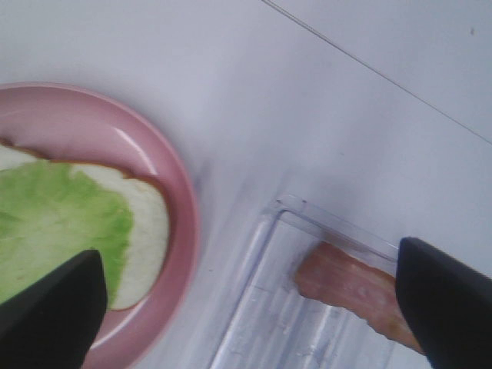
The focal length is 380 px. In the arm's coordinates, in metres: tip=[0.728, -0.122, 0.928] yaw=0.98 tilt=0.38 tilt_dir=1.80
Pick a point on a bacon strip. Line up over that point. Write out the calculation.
Bacon strip: at (330, 277)
Going straight down, the gripper lands at: (179, 194)
Error right in the image: about 0.130 m
Error up in the image: about -0.078 m
Image right, in the arm's axes = (cos(yaw), sin(yaw)) = (cos(0.98), sin(0.98)) = (0.557, 0.830)
Image up, in the arm's axes = (-sin(yaw), cos(yaw)) = (-0.830, 0.557)
Move = error right * image right + error up * image up = 0.130 * (0.557, 0.830) + (-0.078) * (-0.830, 0.557) = (0.137, 0.064) m
Goal = tip + move = (0.728, -0.122) + (0.137, 0.064) = (0.865, -0.058) m
Distance to move = sqrt(0.137^2 + 0.064^2) = 0.151 m
Lined up before moving (within 0.02 m)? 0.151 >= 0.02, so no
